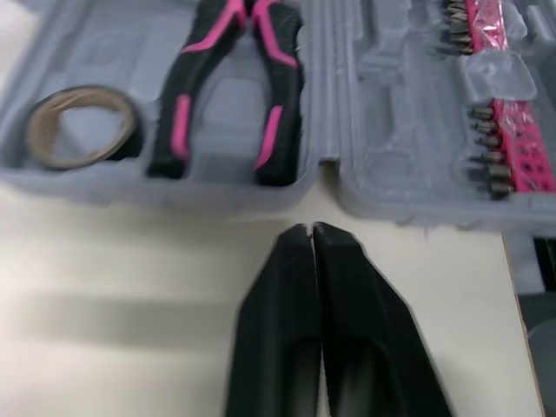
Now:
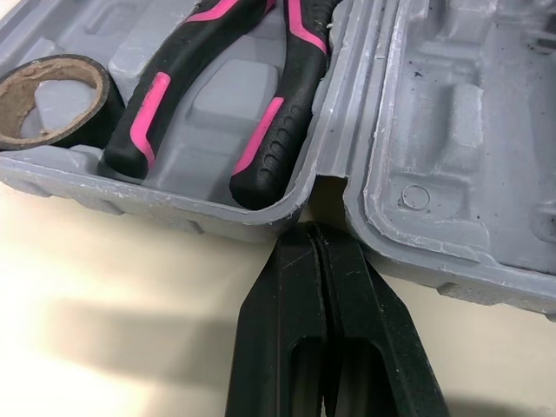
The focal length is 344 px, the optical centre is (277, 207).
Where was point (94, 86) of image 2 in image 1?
moved
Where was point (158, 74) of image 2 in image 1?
moved
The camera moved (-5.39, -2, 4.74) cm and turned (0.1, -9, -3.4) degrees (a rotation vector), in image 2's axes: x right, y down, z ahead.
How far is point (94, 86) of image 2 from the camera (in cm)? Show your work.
Same point in image 1: it moved, so can't triangulate
Depth ~ 11.2 cm
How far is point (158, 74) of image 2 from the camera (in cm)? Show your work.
Same point in image 1: it moved, so can't triangulate
Depth ~ 10.1 cm
